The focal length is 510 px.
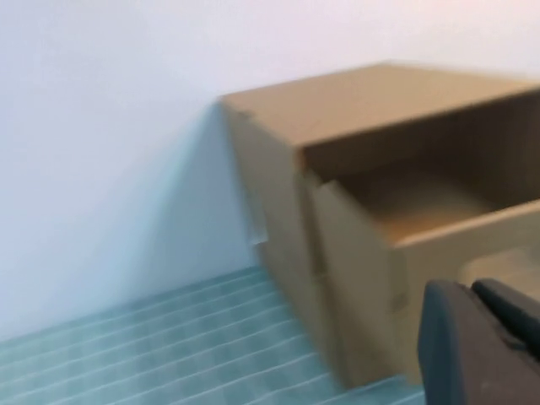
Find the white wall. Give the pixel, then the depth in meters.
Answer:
(100,126), 0.683 meters

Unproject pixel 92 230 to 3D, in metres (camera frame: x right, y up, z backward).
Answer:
(-0.256, -0.033, -0.736)

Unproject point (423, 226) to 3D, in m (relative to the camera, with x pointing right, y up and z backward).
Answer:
(0.157, -0.020, -0.533)

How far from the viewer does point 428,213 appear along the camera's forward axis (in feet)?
1.819

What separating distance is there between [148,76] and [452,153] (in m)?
0.408

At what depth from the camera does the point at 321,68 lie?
73.1 centimetres

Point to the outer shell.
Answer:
(371, 98)

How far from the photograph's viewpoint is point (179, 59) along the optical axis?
676mm

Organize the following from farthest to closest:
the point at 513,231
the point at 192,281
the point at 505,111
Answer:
the point at 192,281, the point at 505,111, the point at 513,231

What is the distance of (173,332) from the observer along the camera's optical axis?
2.305 feet

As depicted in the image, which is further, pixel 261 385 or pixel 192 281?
pixel 192 281

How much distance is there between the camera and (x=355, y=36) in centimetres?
72.8

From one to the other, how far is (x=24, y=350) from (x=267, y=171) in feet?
1.506

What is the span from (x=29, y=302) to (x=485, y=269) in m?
0.650

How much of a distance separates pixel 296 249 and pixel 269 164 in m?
0.094

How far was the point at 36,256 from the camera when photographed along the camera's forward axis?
73.0 centimetres

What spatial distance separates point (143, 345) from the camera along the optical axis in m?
0.689

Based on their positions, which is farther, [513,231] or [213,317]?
[213,317]

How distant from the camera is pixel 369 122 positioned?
471 mm
